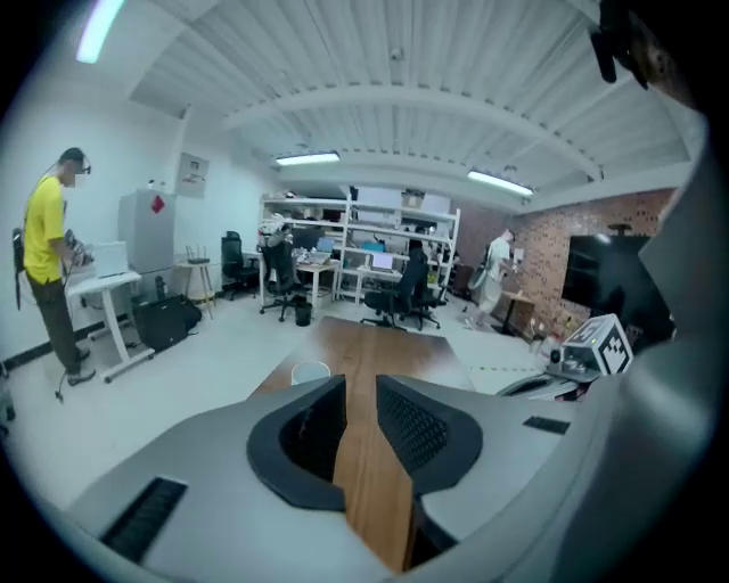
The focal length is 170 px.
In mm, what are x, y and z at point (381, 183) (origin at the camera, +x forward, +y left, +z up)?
(3454, -430, 2292)

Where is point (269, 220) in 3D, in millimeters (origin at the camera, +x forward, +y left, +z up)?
(3257, 1943, 1424)

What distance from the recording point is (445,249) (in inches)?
138.61

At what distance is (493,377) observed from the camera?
5.017 feet

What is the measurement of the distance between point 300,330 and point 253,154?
139.07 inches

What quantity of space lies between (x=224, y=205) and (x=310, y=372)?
3.29 meters

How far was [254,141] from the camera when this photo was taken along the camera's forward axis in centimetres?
237.6

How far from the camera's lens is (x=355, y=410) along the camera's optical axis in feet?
1.15

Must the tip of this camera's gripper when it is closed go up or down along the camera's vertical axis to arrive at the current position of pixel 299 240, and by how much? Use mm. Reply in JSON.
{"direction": "up", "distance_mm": 904}

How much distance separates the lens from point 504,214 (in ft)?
11.94

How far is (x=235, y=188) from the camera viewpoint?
239.8cm

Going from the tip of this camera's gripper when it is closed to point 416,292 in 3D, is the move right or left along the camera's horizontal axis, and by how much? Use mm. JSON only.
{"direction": "right", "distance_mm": 835}

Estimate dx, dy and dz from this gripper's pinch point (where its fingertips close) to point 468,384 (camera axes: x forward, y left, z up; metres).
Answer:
(0.343, -0.331, -0.254)

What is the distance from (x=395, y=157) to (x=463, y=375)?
3.71 meters

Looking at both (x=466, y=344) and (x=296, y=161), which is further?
(x=296, y=161)

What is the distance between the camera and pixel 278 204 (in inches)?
134.65

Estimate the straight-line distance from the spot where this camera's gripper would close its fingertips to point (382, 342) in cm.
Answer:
59.0

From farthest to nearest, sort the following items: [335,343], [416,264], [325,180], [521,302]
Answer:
[325,180] > [521,302] > [416,264] > [335,343]

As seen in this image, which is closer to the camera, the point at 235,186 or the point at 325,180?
the point at 235,186

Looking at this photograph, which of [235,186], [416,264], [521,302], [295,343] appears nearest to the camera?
[295,343]

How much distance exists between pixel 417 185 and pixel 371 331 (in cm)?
363.1

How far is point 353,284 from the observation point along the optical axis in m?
3.78

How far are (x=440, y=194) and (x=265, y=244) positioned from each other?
365.3cm

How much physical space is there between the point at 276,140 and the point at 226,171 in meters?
1.13

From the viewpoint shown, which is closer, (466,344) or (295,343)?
(295,343)

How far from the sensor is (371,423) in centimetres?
32.0

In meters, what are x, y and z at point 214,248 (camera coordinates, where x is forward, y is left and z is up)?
(2.243, 2.355, 0.624)
